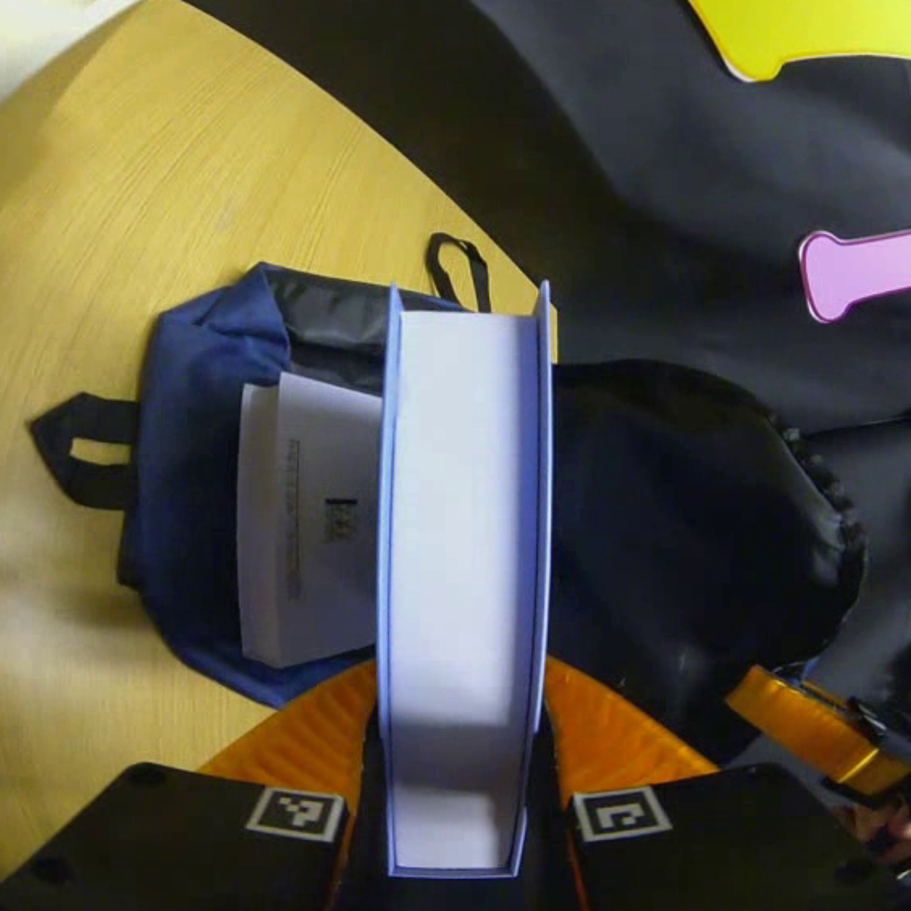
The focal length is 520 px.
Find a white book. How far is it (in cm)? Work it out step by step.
Pixel: (467, 362)
Endpoints: (378, 580), (548, 583)
Span in the image = √((548 − 378)² + (583 − 580)²) = 170 px
Physical span ≈ 4.0 cm
Depth = focal length × physical span / span in the image = 520 × 4.0 / 170 = 12.2 cm
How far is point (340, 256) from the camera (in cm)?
37.6
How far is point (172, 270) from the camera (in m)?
0.254
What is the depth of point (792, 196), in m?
0.401
